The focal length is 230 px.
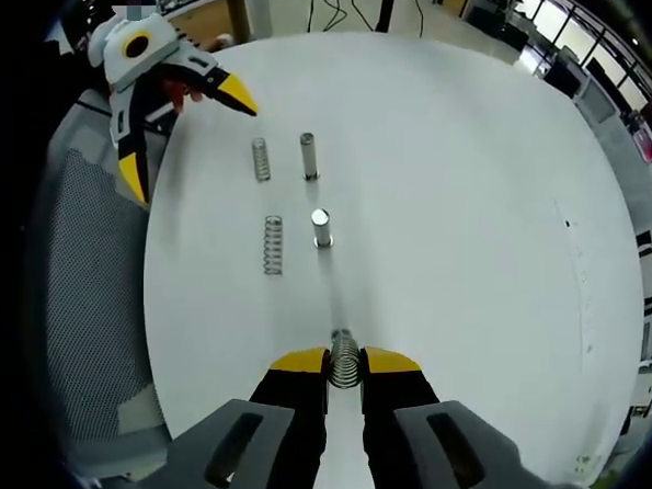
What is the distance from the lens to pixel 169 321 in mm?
187

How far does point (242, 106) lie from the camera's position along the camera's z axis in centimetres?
17.3

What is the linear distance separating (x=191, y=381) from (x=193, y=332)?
51 mm

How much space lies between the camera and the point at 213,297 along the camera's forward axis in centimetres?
19.5

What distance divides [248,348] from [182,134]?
0.295 m

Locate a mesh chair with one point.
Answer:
(87, 273)

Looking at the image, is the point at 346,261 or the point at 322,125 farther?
the point at 322,125

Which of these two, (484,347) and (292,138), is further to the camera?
(292,138)

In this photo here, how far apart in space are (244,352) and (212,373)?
43 millimetres

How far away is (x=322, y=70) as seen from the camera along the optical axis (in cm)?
29.1

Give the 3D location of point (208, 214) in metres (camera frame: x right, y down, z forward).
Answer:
(-0.122, -0.032, 0.220)

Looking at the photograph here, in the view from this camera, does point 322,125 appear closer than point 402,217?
No

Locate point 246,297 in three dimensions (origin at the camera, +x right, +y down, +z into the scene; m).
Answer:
(-0.071, 0.047, 0.194)

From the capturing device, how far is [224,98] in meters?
0.165

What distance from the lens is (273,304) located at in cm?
19.2

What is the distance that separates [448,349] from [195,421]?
26.0cm

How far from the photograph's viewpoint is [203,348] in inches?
7.10

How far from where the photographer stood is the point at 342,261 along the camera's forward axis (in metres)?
0.202
